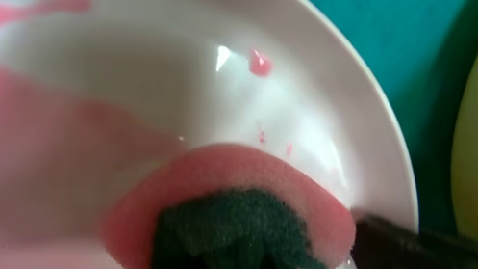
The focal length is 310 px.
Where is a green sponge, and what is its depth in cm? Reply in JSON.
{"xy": [230, 227], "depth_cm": 7.8}
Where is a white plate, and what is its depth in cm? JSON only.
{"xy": [150, 52], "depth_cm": 8.3}
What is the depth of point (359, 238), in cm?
10.6
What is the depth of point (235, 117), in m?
0.09
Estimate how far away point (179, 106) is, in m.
0.09
